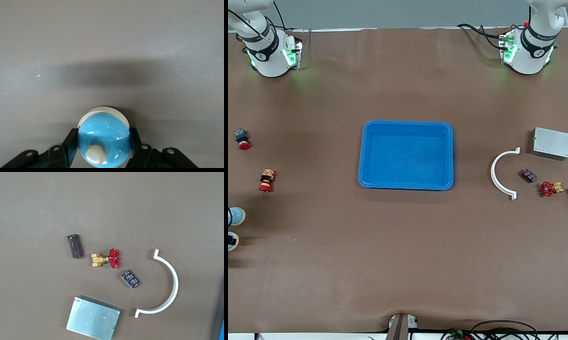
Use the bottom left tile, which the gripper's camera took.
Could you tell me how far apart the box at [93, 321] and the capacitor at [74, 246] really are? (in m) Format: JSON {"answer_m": 0.212}
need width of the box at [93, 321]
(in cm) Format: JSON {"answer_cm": 13.0}
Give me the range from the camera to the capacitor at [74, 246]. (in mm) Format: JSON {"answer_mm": 579}
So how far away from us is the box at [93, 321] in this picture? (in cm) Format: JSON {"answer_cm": 60.3}
